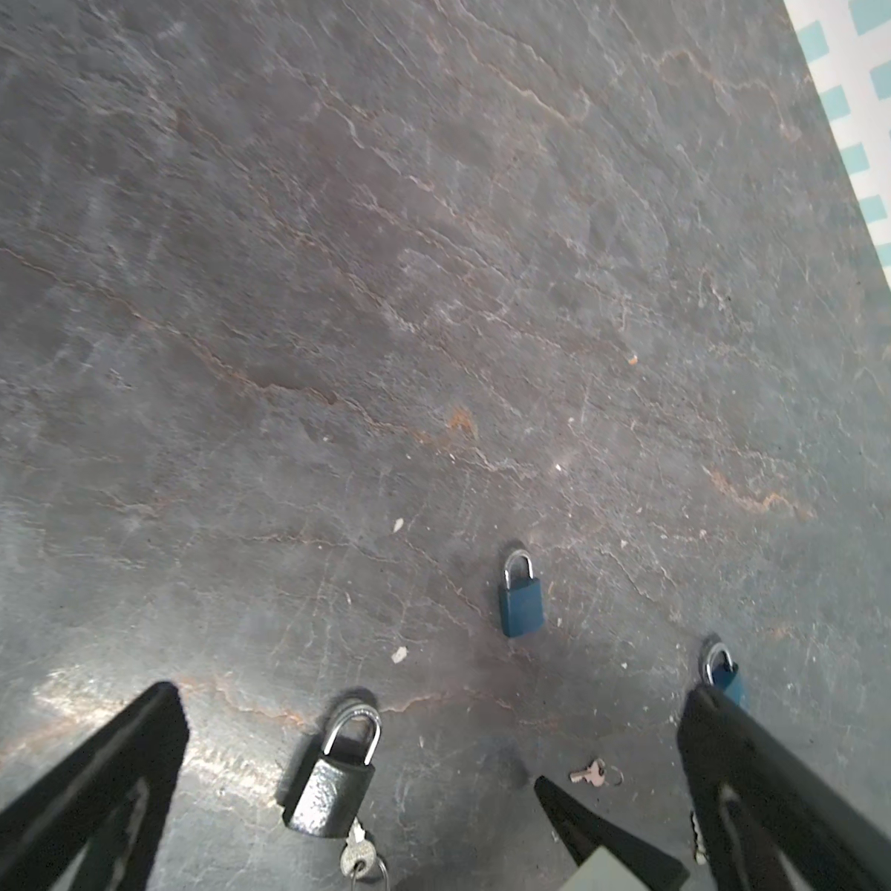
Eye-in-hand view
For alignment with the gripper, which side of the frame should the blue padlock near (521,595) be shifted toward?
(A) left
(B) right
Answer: (A) left
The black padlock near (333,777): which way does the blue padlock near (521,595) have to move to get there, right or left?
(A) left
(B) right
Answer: (A) left
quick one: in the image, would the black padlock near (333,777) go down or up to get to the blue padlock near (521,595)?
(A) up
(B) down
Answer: (A) up
